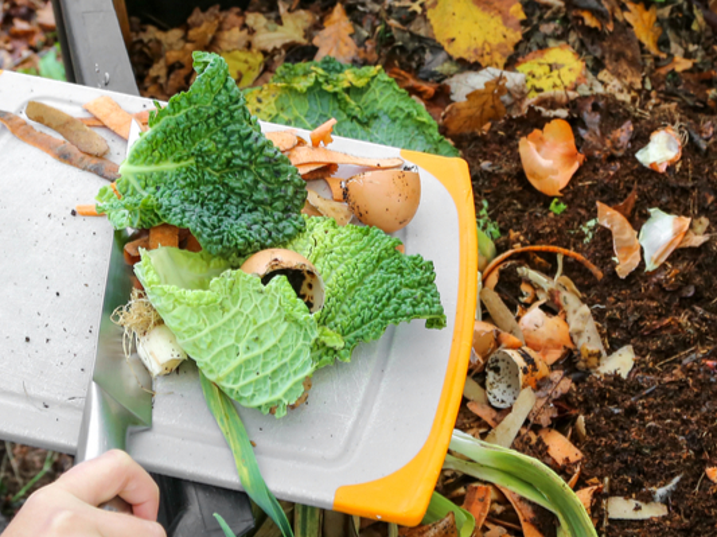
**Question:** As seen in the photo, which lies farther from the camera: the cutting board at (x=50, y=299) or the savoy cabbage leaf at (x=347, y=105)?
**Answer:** The savoy cabbage leaf.

